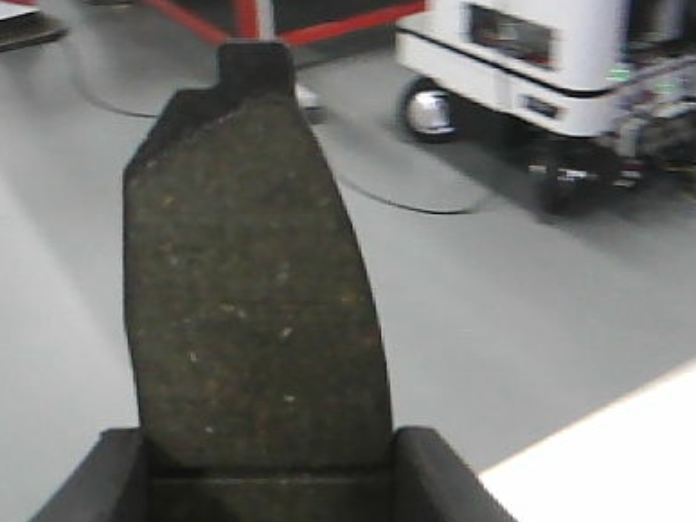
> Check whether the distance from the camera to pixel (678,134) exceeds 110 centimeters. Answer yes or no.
yes
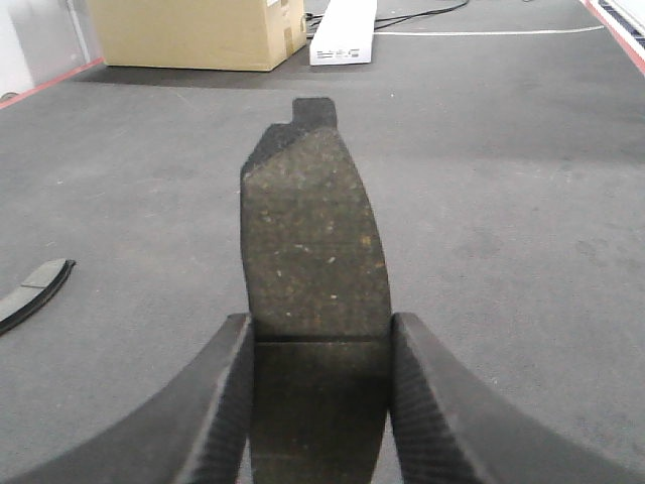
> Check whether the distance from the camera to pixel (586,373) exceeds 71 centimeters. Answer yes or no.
no
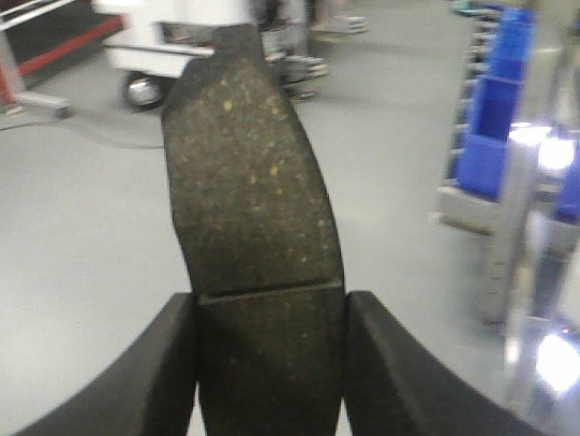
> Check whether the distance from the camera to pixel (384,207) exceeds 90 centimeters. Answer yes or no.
yes
